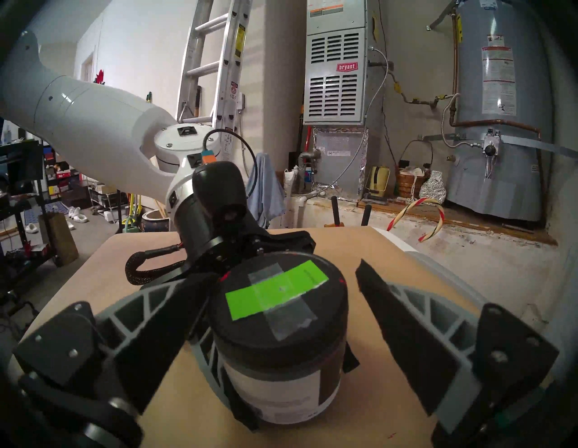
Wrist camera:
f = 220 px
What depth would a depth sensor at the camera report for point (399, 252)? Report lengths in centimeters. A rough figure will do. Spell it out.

thirty-three centimetres

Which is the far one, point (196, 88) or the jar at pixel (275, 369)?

point (196, 88)

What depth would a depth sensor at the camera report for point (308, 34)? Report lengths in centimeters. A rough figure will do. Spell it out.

one hundred fourteen centimetres

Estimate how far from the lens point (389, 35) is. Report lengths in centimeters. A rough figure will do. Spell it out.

one hundred forty-seven centimetres

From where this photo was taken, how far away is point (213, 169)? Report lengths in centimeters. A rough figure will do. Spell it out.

fifteen centimetres

